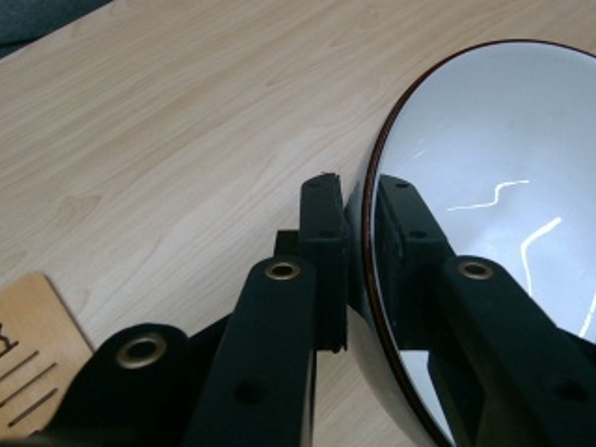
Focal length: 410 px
<question>Where in the image do you see a tilted bowl, and how far from the camera (in millimeters)?</question>
<answer>[541, 187], 168 mm</answer>
<question>distance from camera to the point at [287, 326]?</question>
<answer>64 mm</answer>
<question>So how far away from us is the point at [110, 319] in this picture?</question>
<answer>304 mm</answer>
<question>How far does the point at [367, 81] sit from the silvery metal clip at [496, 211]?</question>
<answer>not visible</answer>
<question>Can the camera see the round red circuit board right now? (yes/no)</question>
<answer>no</answer>
